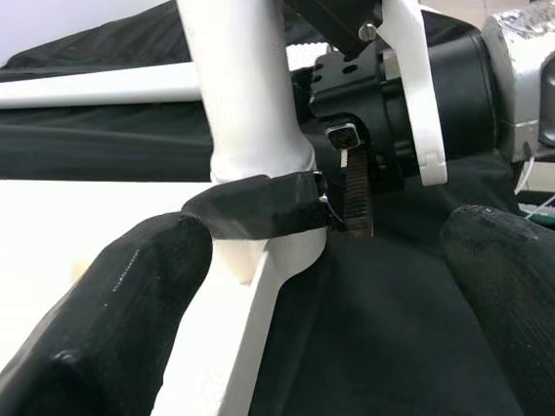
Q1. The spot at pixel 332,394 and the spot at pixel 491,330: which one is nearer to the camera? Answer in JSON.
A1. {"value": "spot at pixel 491,330"}

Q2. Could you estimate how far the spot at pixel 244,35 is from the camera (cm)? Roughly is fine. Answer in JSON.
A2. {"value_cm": 14}

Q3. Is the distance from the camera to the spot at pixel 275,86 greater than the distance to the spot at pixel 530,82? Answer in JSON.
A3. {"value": true}

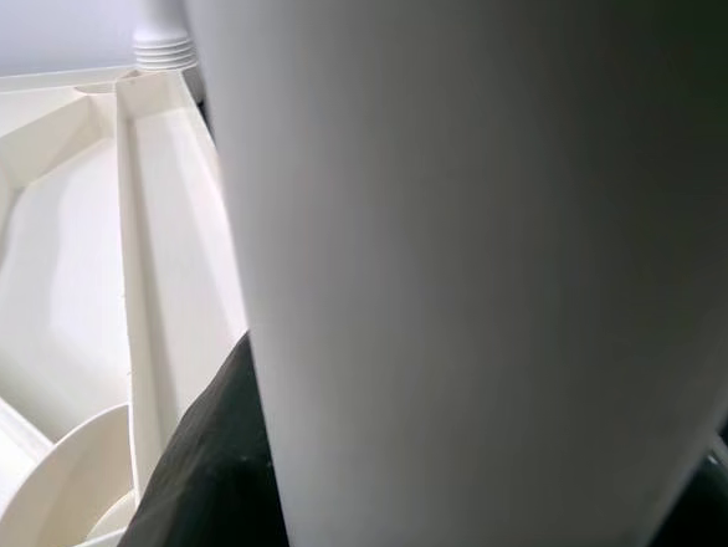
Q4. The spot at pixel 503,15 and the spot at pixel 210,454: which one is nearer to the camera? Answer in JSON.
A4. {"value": "spot at pixel 503,15"}

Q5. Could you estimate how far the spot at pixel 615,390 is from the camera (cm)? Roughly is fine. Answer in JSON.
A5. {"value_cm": 5}

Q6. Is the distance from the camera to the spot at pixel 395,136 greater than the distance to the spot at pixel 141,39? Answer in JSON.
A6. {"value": false}

